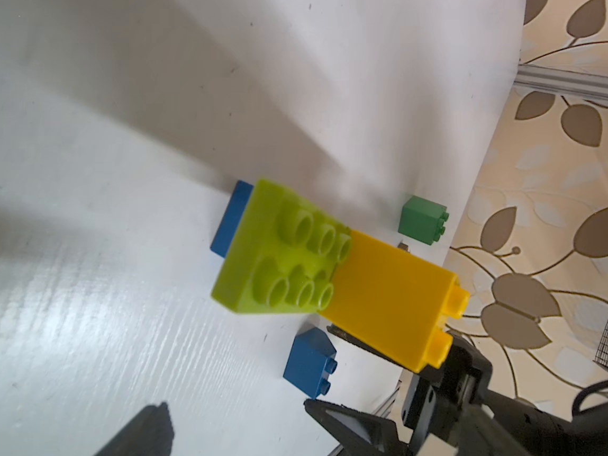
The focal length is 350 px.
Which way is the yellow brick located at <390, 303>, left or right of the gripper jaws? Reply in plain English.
My answer: right.
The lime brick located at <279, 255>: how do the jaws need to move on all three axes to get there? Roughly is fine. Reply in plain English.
You'd move 10 mm left, 36 mm up and 23 mm forward.
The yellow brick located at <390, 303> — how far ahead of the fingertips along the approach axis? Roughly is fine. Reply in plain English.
40 mm forward.
